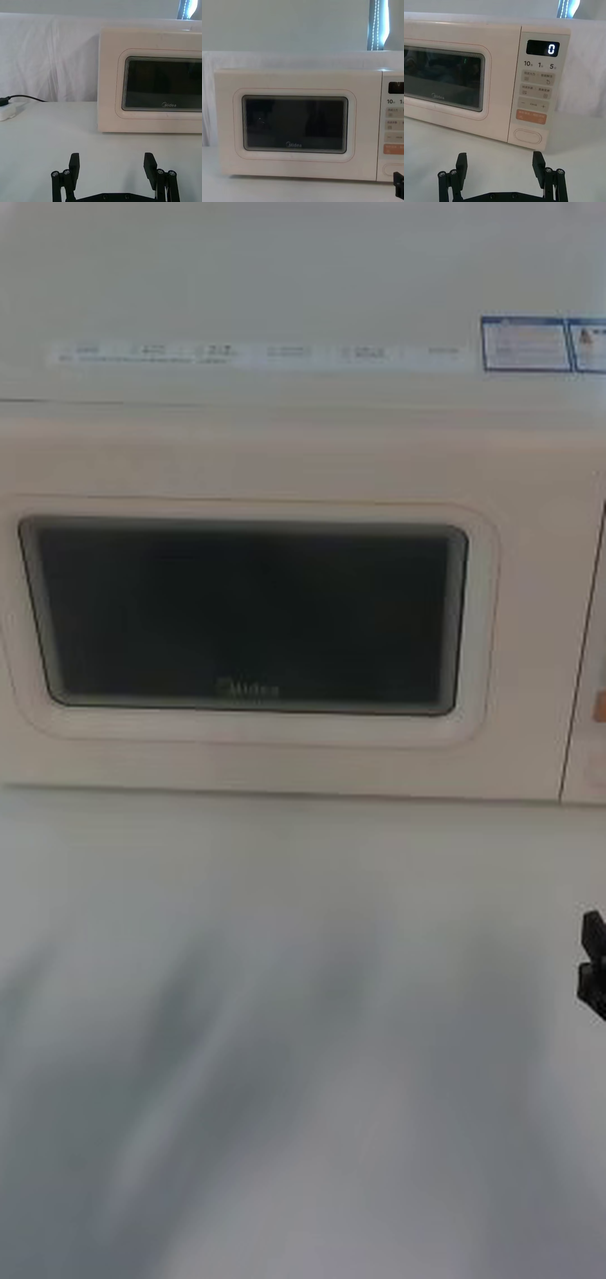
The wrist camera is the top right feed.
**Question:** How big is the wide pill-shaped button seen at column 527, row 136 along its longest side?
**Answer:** At full length, the wide pill-shaped button seen at column 527, row 136 measures close to 5.8 cm.

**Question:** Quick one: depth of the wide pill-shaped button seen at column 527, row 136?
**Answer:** The z-distance from the camera to the wide pill-shaped button seen at column 527, row 136 is 34.8 cm.

